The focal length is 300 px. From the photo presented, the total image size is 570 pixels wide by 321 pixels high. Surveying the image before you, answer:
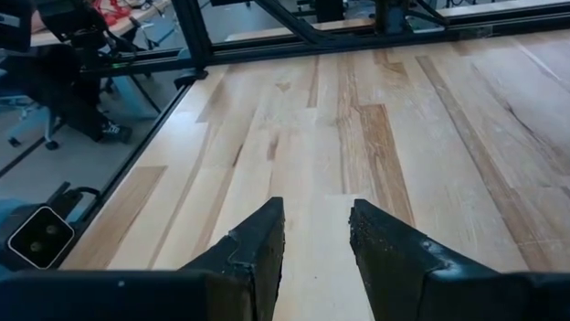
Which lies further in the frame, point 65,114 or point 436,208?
point 65,114

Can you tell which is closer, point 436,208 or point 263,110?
point 436,208

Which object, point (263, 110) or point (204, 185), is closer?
point (204, 185)

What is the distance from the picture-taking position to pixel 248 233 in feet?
0.247

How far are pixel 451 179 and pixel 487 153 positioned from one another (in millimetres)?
57

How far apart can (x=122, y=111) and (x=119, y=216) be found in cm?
228.3

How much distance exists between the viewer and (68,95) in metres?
1.861

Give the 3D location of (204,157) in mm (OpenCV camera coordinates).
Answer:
(-99, -3, 363)

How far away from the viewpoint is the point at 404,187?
27.8 centimetres

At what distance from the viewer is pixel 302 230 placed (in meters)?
0.259

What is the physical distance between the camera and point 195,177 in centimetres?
33.7

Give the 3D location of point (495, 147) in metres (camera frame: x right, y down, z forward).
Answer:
(0.216, -0.013, 0.298)

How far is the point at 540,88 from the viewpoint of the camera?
364mm

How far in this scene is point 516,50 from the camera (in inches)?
17.57

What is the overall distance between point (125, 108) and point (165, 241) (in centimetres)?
234.0

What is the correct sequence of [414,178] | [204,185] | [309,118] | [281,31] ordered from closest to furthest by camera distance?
[414,178] → [204,185] → [309,118] → [281,31]

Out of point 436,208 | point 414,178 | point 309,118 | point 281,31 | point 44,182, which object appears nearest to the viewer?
point 436,208

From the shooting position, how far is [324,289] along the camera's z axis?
0.709 feet

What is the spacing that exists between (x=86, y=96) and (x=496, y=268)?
97.02 inches

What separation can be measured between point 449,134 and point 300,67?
283mm

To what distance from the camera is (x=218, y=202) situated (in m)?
0.302

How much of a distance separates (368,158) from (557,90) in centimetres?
26.0

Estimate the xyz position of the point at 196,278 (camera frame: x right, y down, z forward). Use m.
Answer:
(-0.011, 0.014, 0.036)
